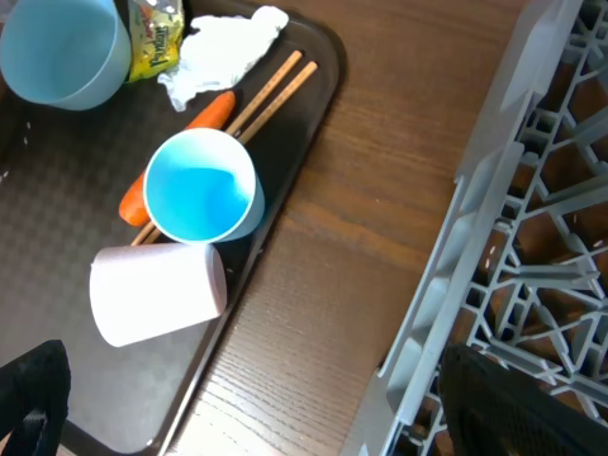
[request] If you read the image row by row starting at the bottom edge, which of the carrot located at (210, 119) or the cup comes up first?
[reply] The cup
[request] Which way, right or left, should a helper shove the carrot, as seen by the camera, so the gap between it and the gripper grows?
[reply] Left
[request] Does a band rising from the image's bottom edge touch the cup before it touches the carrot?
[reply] Yes
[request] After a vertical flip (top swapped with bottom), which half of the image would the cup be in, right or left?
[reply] Left
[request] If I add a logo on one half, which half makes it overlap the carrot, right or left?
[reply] Left
